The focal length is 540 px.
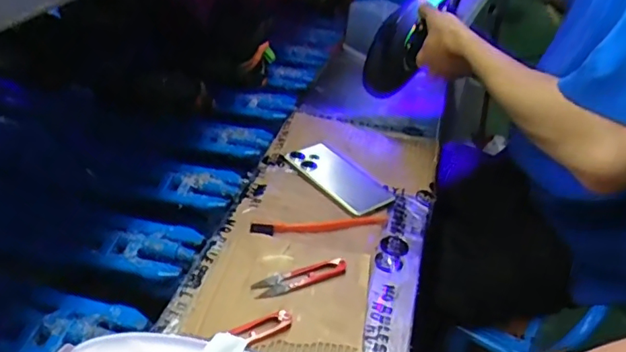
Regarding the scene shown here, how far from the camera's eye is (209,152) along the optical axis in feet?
2.835

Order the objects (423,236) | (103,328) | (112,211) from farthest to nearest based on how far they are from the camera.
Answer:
(112,211), (423,236), (103,328)

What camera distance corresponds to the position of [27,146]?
2.418 feet

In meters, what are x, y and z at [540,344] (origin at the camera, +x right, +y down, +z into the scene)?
(0.335, 0.249, 0.791)

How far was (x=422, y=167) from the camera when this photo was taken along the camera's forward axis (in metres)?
0.854

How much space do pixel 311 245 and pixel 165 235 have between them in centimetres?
19.0

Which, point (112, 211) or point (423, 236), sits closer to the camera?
point (423, 236)

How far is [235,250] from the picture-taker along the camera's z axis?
588 mm

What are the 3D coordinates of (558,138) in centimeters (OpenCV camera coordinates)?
(23.5, -3.6, 51.5)

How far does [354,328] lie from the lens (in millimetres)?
514

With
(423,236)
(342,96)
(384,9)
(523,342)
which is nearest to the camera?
(423,236)

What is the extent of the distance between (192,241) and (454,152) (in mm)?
611

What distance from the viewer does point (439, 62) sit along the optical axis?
0.717m

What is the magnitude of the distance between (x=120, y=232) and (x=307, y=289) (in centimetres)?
26.6

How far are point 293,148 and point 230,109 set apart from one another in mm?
258

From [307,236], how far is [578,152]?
294 millimetres

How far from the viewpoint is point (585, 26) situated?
2.376 ft

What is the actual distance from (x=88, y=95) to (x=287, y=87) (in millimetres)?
382

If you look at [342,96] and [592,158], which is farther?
[342,96]

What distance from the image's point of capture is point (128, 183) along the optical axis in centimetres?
74.7

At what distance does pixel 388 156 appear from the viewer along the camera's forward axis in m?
0.844

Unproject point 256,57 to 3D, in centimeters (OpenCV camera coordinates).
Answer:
(-10.6, -22.2, 100.7)

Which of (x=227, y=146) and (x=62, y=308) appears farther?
(x=227, y=146)
